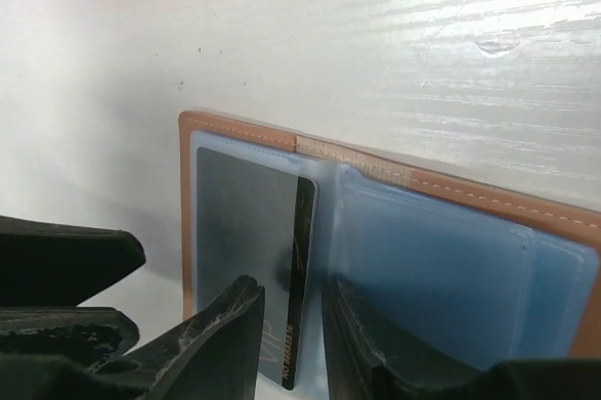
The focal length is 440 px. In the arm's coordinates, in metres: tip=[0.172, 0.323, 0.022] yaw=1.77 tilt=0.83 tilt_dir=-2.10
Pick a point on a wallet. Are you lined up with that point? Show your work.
Wallet: pixel (512, 274)
Where the gripper would land if it went straight down: (303, 279)
Error right in the image ≈ 0.065 m
Error up in the image ≈ 0.022 m
Image right, in the arm's axes = (cos(yaw), sin(yaw)) = (cos(1.77), sin(1.77)) = (-0.198, 0.980)
Image up, in the arm's axes = (-sin(yaw), cos(yaw)) = (-0.980, -0.198)
Move = error right * image right + error up * image up = 0.065 * (-0.198, 0.980) + 0.022 * (-0.980, -0.198) = (-0.034, 0.059) m
New position = tip + move = (0.172, 0.323) + (-0.034, 0.059) = (0.138, 0.382) m
Length of the move = sqrt((-0.034)^2 + 0.059^2) = 0.068 m
Lined up (within 0.02 m)? 0.068 >= 0.02, so no
